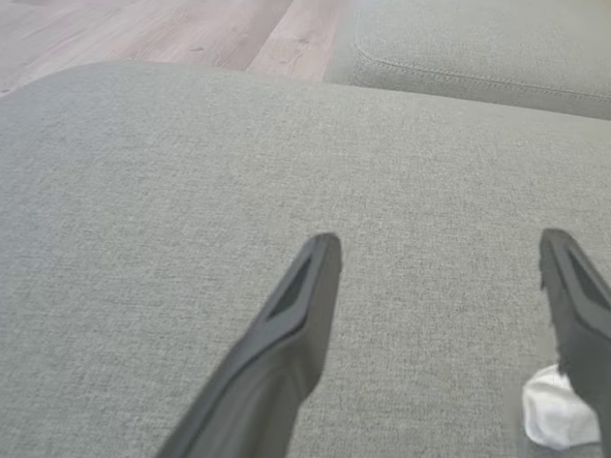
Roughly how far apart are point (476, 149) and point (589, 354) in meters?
0.30

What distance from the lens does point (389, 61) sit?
610 millimetres

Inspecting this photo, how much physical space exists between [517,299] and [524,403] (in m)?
0.06

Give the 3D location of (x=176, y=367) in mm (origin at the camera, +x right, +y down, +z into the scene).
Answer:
(-49, 55, 221)

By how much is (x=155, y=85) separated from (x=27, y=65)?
106.1cm

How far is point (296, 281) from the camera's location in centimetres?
9.5

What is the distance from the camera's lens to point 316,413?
0.665ft

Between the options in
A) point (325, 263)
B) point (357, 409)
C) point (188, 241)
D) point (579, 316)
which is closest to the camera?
point (579, 316)

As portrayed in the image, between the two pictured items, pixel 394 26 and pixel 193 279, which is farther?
pixel 394 26

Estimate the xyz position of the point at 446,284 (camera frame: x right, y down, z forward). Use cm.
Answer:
(6.9, 2.8, 24.6)

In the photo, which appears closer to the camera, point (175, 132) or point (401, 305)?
point (401, 305)

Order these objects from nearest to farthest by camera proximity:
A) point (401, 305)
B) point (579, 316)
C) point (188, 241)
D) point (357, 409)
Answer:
point (579, 316)
point (357, 409)
point (401, 305)
point (188, 241)

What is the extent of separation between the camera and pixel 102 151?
347 mm

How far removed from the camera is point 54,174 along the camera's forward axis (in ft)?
1.07

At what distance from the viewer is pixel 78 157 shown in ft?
1.12

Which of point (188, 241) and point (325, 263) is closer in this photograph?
point (325, 263)

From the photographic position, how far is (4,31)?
147.9cm

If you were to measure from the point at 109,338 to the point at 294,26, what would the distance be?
5.253 feet

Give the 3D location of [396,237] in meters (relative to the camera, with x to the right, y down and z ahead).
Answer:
(0.049, 0.005, 0.274)

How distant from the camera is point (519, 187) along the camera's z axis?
12.16 inches

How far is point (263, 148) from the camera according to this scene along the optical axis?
347mm

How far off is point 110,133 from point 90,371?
0.19m
